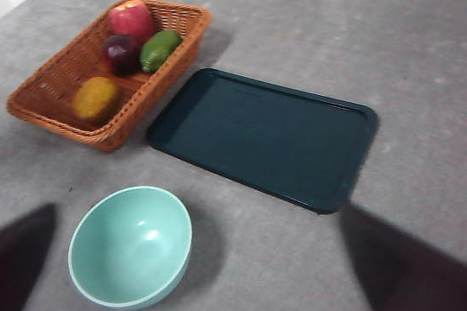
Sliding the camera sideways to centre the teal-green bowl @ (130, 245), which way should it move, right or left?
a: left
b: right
a
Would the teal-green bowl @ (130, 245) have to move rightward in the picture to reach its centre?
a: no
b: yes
b
